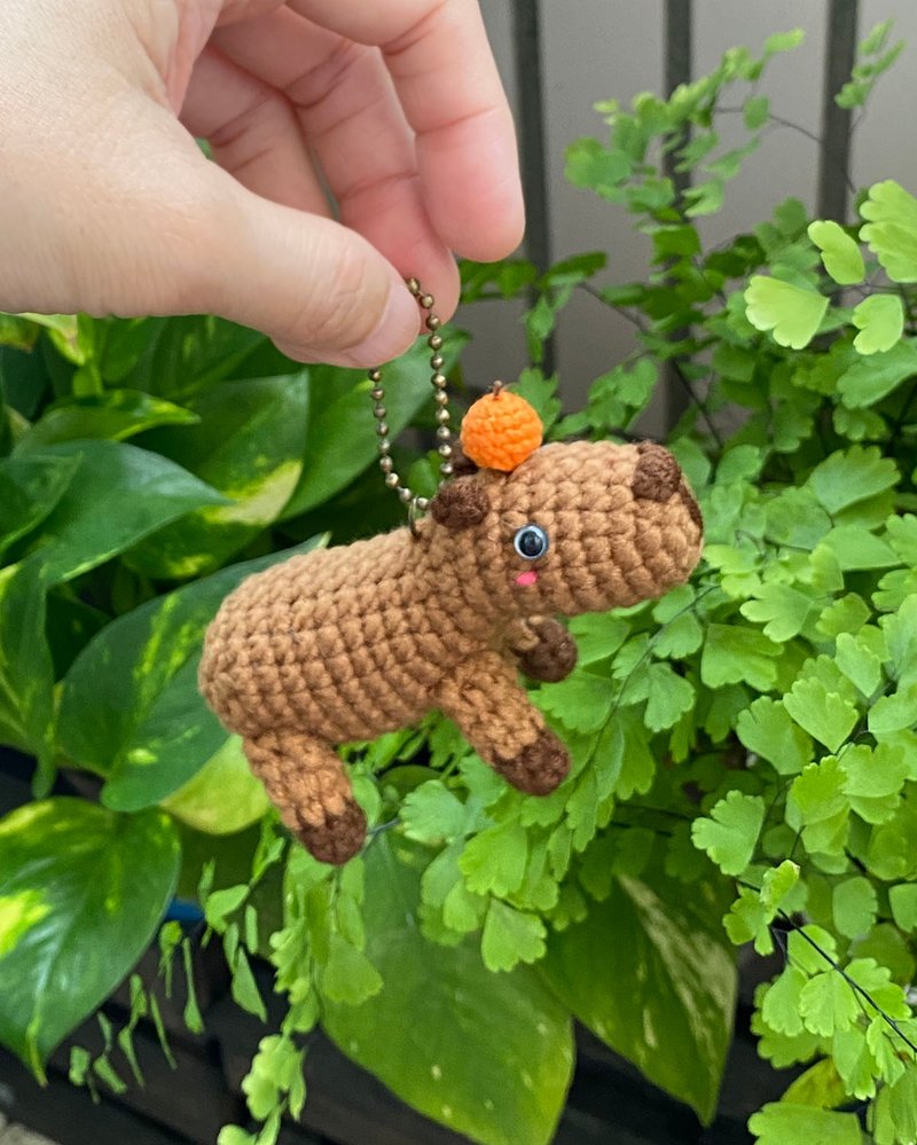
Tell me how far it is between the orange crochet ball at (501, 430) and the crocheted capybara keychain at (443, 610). 3.0cm.
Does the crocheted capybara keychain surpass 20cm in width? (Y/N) N.
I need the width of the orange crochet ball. 1.2cm.
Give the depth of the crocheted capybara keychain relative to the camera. 24.3cm.
